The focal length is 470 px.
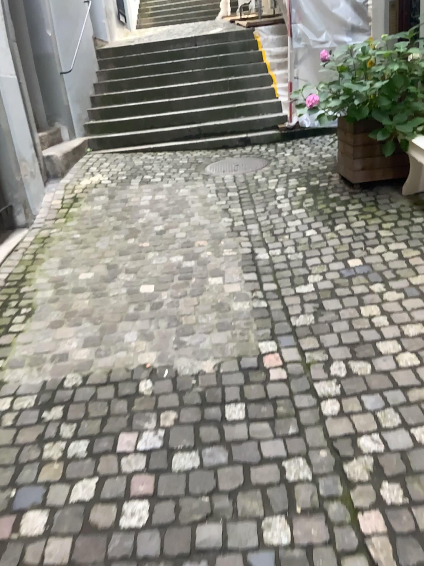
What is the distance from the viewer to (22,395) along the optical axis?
83.9 inches

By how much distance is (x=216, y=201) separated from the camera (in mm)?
4207

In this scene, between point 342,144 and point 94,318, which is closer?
point 94,318

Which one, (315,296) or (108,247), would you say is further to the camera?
(108,247)

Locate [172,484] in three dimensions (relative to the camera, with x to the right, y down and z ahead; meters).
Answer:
(-0.13, 0.72, 1.65)

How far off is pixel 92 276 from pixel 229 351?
1259mm

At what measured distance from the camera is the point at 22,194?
4152 mm

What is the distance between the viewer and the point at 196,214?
398 cm

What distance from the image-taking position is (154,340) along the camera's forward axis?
2426 millimetres

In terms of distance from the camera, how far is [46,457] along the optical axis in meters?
1.80

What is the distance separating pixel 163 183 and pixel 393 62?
7.65ft

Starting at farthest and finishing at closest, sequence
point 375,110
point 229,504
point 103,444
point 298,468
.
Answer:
point 375,110 > point 103,444 > point 298,468 > point 229,504

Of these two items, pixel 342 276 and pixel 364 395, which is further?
pixel 342 276

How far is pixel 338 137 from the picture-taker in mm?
3789

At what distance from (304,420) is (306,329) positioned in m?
0.62

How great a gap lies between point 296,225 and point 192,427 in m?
2.02

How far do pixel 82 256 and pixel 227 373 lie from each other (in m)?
1.74

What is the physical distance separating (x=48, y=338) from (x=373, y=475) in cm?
173

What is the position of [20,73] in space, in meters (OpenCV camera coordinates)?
(-1.76, -1.87, 4.36)

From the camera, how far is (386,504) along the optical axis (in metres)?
1.51

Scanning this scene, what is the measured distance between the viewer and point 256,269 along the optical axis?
9.86 ft

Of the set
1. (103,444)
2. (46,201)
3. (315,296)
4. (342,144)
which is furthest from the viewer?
(46,201)

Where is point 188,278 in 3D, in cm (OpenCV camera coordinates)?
(-15, 1, 298)
